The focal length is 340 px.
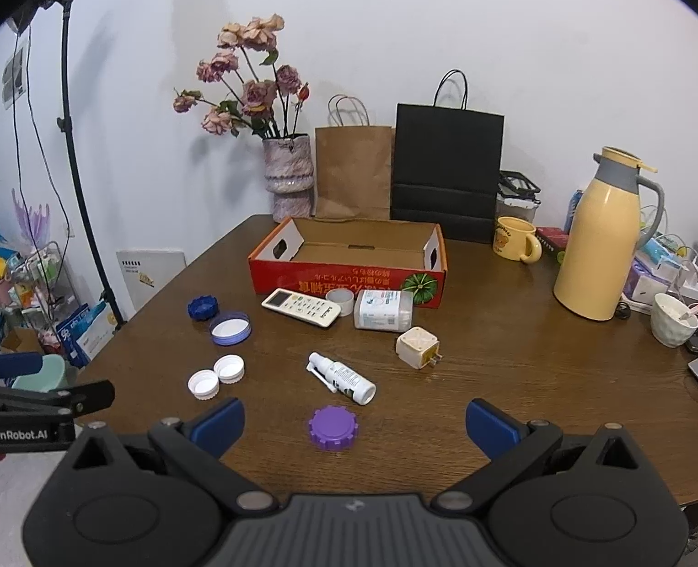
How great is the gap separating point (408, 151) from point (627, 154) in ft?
1.597

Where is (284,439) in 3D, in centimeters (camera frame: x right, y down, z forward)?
(-7.1, 16.8, 33.6)

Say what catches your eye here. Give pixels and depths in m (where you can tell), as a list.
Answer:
- cream plug adapter (417, 347): 0.419 m
- blue-rimmed lid (230, 328): 0.502 m
- white bowl (673, 320)
- open red cardboard box (346, 275): 0.543 m
- white remote (302, 306): 0.523 m
- purple cap (333, 426): 0.332 m

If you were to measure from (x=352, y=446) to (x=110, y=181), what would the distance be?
1.378 meters

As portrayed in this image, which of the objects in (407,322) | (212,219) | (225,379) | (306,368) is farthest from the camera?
(212,219)

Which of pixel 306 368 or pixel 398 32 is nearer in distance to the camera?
pixel 306 368

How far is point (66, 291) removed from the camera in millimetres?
1418

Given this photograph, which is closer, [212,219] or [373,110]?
[373,110]

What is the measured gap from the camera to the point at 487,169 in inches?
28.27

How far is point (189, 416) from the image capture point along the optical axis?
35.9cm

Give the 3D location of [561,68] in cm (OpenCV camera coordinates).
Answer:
(53.7, -58.1, 62.1)

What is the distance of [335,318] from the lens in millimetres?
503

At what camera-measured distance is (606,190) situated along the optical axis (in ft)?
1.433

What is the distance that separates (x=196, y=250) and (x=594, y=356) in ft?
4.024

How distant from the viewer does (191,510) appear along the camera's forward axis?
0.148 feet

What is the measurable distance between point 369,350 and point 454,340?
0.418ft

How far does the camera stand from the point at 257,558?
0.120 feet

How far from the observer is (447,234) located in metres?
0.818
